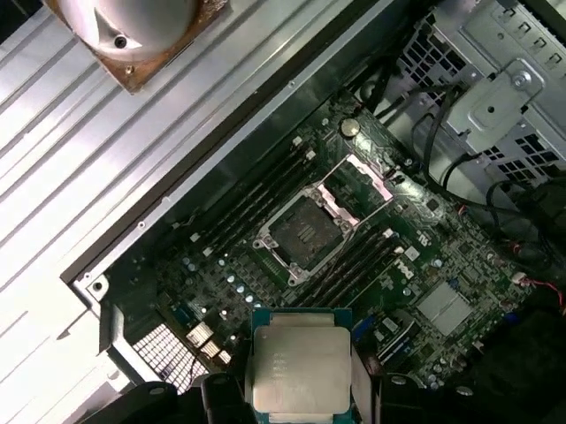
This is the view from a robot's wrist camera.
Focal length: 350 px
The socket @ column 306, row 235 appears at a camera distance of 38.1 cm.
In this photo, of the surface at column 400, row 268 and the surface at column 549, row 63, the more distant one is the surface at column 400, row 268.
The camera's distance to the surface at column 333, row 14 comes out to 40.9 cm.
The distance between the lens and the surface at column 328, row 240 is 37.9 cm.
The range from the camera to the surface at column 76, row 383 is 39.8 cm.
